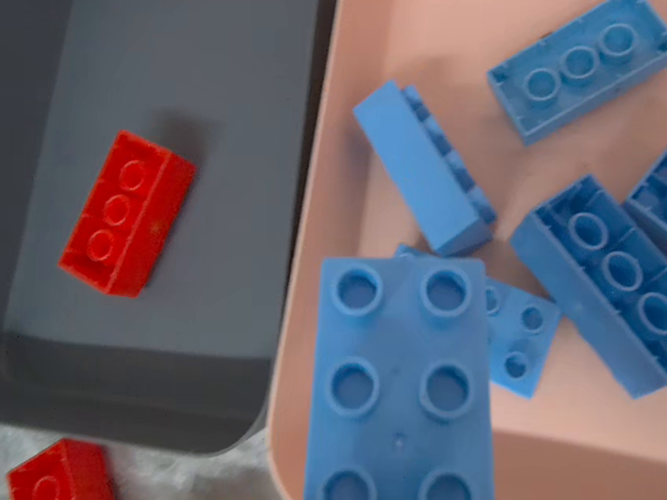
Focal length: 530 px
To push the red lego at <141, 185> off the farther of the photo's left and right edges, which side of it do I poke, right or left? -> Left
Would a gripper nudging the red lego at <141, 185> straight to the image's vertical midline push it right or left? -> Right
